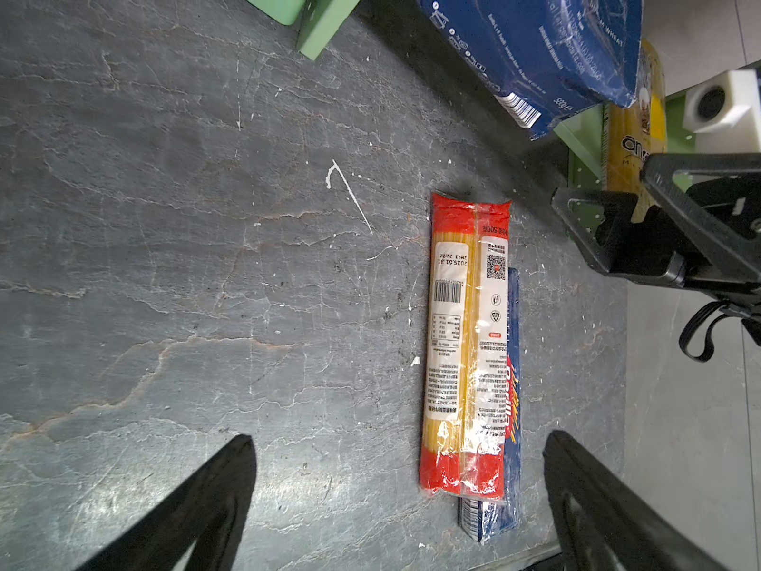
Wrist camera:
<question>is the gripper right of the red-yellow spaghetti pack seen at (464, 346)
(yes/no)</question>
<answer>no</answer>
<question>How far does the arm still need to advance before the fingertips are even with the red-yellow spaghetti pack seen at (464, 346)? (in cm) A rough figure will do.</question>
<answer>roughly 19 cm</answer>
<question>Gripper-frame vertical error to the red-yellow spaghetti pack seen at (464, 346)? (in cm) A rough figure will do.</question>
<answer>down by 12 cm</answer>
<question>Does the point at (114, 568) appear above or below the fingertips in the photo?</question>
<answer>below</answer>
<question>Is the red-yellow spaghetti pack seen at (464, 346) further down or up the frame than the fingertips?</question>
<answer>up</answer>
